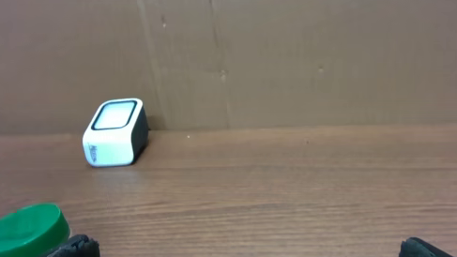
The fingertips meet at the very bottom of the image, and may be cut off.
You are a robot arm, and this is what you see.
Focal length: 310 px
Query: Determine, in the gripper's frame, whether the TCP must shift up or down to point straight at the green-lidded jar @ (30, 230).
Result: Shift down.
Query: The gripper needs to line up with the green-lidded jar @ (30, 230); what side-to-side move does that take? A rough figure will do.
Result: About 0.21 meters to the left, I think.
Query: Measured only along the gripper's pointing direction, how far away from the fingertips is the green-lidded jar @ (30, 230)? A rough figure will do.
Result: Approximately 0.14 meters.
